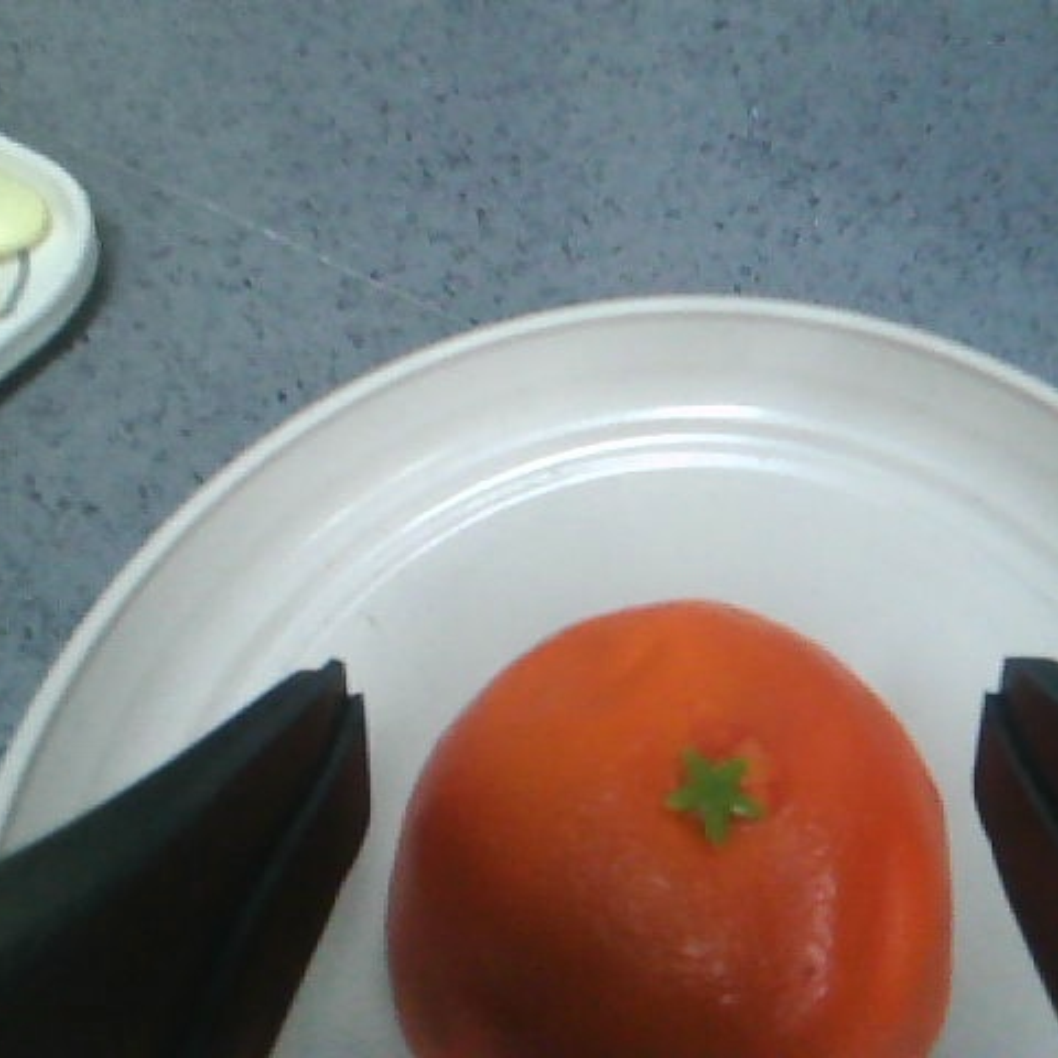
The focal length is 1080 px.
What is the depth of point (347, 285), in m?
0.240
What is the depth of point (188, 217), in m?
0.252
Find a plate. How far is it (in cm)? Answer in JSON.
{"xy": [843, 474], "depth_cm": 19.9}
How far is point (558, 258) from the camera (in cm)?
24.6
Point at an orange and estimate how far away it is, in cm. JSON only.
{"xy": [673, 854], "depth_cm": 11.2}
